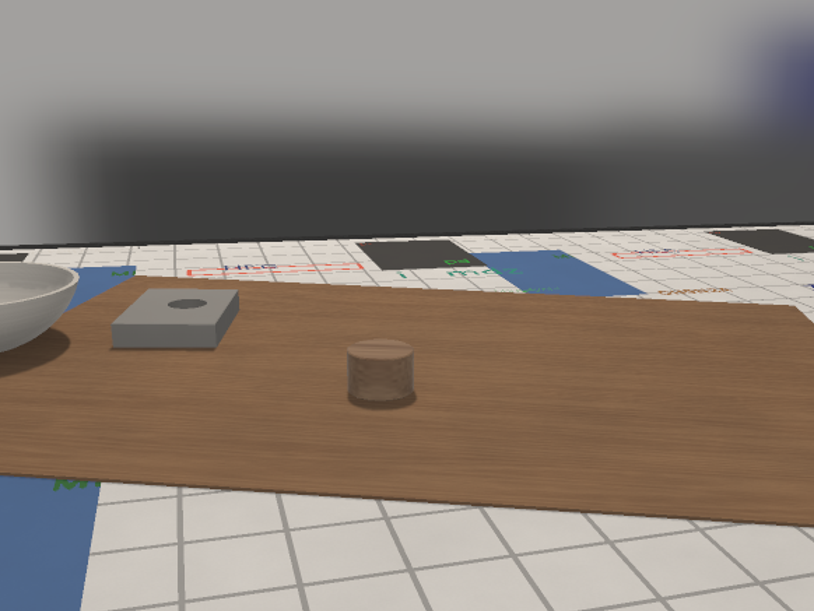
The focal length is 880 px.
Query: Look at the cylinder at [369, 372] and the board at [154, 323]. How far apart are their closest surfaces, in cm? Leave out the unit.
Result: 10.2
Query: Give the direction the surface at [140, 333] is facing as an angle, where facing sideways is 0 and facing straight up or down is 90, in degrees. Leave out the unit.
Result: 0
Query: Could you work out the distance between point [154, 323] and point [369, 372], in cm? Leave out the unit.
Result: 15.3
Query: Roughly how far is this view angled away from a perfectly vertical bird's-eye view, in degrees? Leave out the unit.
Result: 75
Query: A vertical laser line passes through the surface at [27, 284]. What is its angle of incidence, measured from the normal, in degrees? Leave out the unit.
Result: 59
